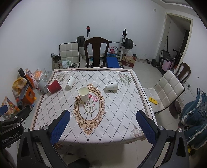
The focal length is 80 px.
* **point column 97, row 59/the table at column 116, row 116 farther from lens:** point column 97, row 59
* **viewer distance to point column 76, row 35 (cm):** 188.6
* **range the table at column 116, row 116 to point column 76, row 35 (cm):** 237.5
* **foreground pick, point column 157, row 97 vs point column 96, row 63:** point column 157, row 97
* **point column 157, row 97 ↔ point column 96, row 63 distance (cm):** 118.3
